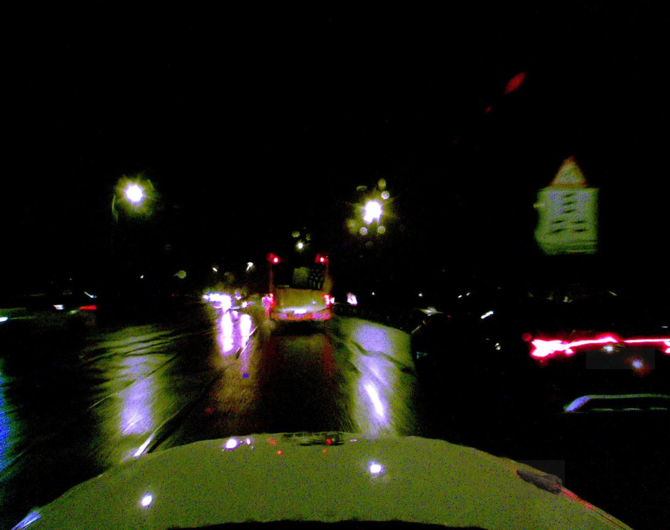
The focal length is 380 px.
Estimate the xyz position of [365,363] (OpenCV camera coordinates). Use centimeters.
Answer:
(64, 206, 806)

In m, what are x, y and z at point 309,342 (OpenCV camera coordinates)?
(-1.00, 3.00, 14.88)

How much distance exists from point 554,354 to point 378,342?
312 inches

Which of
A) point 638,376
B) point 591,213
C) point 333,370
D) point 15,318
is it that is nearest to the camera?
point 638,376

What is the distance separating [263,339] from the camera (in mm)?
12289

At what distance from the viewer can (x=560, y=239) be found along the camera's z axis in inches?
381

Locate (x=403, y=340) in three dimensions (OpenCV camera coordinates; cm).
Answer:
(211, 234, 1202)

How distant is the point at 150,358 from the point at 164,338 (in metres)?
3.91

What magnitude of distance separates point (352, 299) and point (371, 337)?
12795mm

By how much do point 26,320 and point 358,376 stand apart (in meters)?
10.9

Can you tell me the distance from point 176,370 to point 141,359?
189 cm

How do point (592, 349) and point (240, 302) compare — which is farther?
point (240, 302)

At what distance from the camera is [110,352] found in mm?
9346

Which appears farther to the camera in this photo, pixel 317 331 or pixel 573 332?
pixel 317 331

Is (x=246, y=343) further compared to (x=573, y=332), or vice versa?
(x=246, y=343)

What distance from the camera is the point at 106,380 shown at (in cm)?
634

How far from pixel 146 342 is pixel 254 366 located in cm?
559

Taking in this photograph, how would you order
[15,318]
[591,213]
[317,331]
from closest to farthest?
[591,213] < [15,318] < [317,331]

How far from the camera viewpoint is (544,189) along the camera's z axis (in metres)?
9.81

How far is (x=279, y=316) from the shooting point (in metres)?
14.8

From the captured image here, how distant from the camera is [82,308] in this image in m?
13.7

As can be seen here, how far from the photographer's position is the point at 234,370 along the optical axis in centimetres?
727

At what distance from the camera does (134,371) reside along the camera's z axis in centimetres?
718
